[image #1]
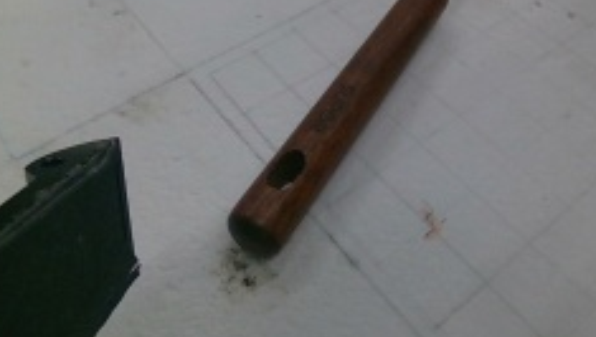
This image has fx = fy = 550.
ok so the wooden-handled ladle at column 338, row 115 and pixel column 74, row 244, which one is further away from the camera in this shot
the wooden-handled ladle at column 338, row 115
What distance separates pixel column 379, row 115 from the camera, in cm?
19.2 cm
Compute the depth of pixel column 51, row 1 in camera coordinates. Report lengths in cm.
23.4 cm
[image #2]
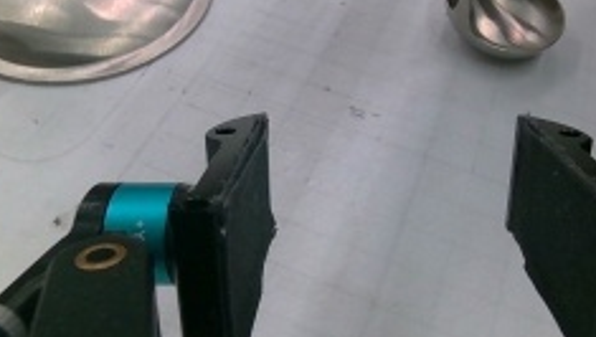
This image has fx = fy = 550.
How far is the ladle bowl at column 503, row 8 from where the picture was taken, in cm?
30.2 cm
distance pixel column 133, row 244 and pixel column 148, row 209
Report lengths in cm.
1.1 cm
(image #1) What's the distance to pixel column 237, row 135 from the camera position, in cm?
19.0 cm
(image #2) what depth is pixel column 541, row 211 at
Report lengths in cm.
9.4 cm
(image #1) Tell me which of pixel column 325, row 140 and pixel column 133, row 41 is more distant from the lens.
pixel column 133, row 41
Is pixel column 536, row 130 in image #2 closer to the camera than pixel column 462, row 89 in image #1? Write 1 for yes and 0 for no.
1
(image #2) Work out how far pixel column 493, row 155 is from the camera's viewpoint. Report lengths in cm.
26.8 cm
